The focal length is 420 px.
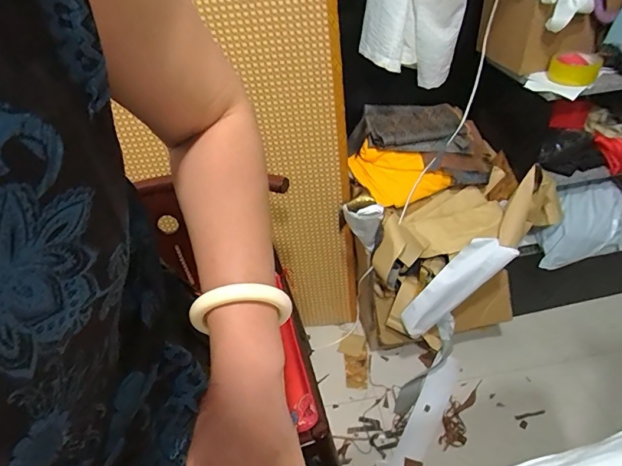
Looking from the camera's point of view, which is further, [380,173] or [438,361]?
[438,361]

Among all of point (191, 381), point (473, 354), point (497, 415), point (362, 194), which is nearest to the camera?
point (191, 381)

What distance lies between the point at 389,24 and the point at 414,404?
42.75 inches

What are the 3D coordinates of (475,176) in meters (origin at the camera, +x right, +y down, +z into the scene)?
(0.444, -0.153, 1.121)

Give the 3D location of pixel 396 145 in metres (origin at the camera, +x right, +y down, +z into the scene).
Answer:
(0.234, -0.238, 1.134)

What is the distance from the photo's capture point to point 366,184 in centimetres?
118.3

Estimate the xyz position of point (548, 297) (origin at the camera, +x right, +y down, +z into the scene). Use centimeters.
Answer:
(82.5, 22.4, 144.8)

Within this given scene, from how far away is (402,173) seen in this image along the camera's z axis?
1.15 meters

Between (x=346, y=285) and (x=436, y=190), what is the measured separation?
1.482 feet

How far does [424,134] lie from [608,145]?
48.2 cm

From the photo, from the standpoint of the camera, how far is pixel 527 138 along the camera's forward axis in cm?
113.2

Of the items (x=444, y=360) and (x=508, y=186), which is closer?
(x=508, y=186)

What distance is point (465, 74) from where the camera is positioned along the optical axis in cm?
112.6

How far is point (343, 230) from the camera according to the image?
1261mm

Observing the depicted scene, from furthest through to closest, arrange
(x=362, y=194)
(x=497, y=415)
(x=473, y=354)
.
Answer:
(x=473, y=354) > (x=497, y=415) > (x=362, y=194)

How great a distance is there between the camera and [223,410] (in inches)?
11.55

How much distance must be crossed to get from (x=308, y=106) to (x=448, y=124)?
42.9 centimetres

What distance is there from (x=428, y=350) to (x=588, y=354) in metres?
0.54

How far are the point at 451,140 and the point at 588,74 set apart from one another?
0.32m

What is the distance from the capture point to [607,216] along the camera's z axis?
118.0 centimetres

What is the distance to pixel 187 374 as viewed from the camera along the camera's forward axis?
391 mm

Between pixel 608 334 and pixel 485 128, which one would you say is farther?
pixel 608 334

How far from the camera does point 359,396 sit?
1344 millimetres
